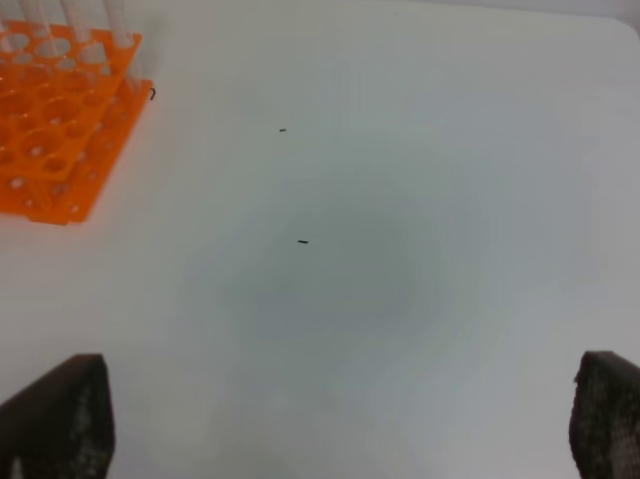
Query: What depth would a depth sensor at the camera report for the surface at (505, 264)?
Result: 17.9 in
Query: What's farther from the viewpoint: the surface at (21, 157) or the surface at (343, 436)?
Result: the surface at (21, 157)
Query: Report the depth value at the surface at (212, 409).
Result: 14.9 in
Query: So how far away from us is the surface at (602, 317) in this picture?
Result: 16.8 in
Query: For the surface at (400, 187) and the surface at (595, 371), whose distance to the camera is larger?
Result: the surface at (400, 187)
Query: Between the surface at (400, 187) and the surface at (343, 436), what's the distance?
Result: 8.5 in
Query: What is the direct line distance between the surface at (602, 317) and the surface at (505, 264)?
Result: 2.9 in
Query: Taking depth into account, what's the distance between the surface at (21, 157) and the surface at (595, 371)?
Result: 16.7 in
